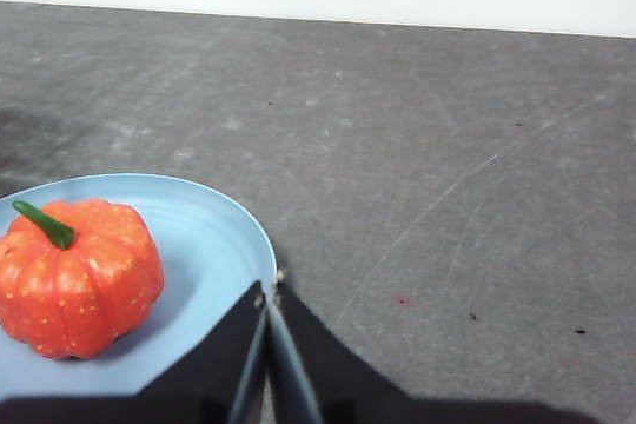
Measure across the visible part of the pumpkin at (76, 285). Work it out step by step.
Physical size ≈ 7.7 cm
Endpoints: (71, 203), (81, 357)
Size in pixels = √((81 − 71)² + (357 − 203)²) = 154 px
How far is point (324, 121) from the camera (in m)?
0.477
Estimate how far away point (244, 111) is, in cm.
49.7
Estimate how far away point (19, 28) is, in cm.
70.9
